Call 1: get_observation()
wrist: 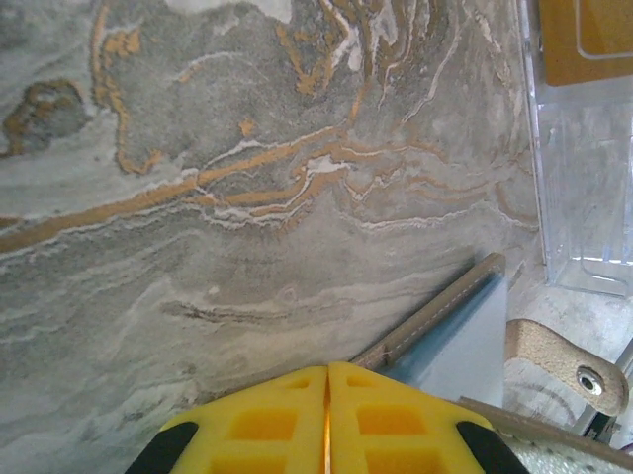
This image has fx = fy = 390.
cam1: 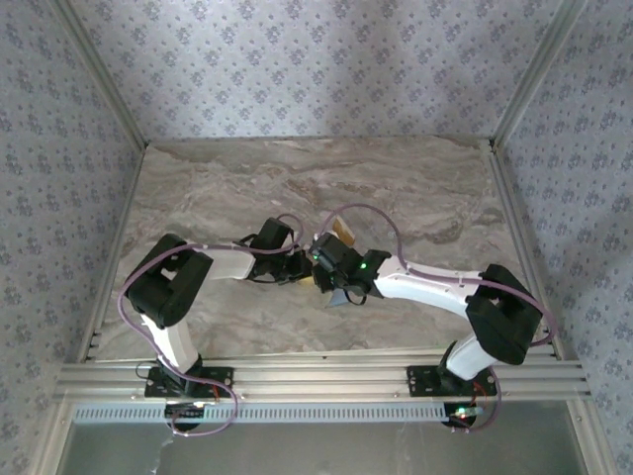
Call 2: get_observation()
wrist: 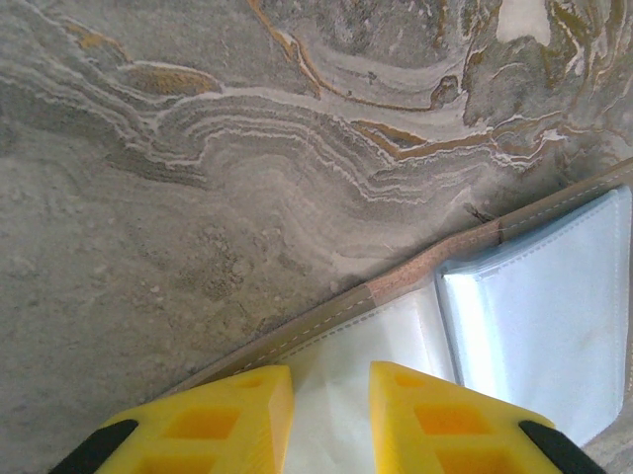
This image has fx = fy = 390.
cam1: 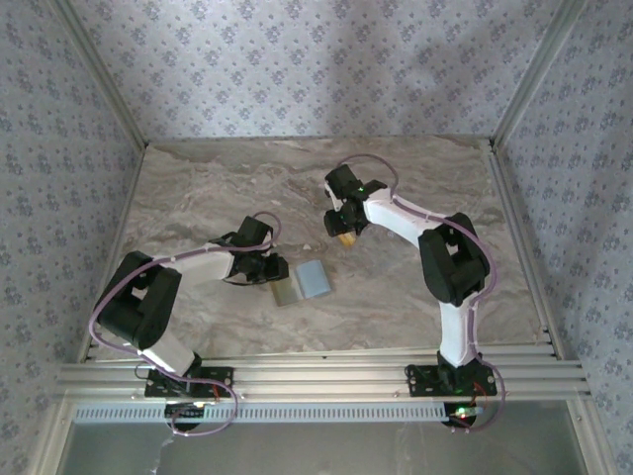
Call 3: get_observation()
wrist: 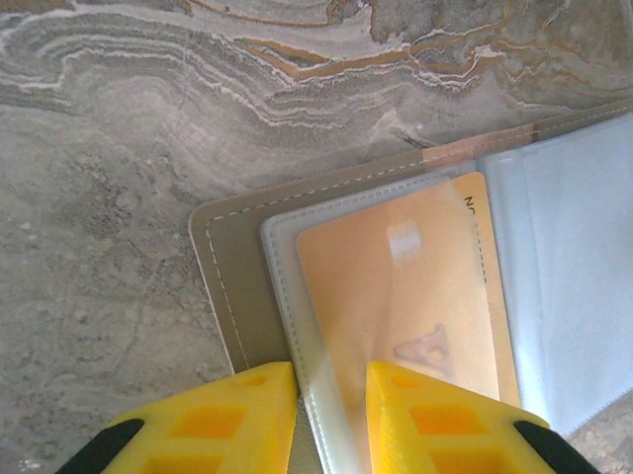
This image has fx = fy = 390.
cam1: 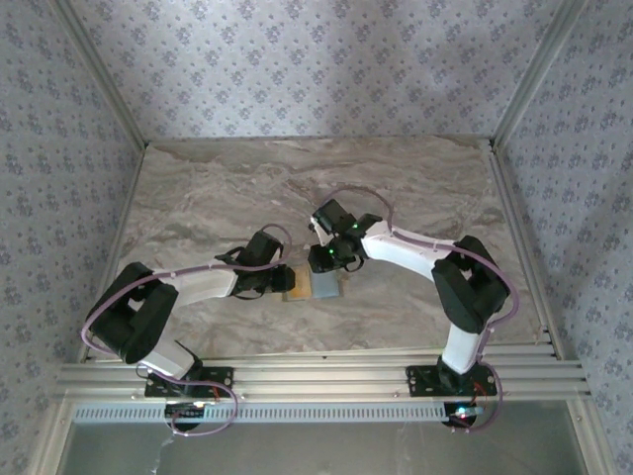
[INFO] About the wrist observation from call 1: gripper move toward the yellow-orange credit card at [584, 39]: right 7.7 centimeters, up 7.6 centimeters and forward 6.1 centimeters
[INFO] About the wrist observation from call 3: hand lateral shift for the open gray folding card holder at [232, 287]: left 2.1 centimeters
